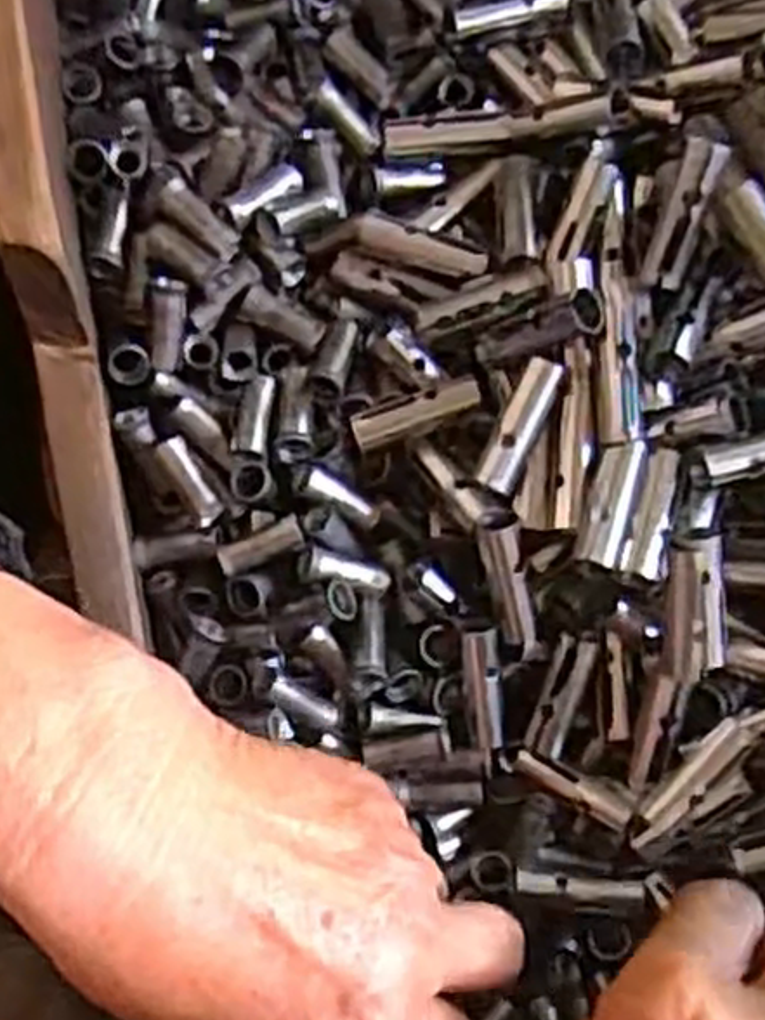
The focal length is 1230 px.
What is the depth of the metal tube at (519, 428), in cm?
32.9
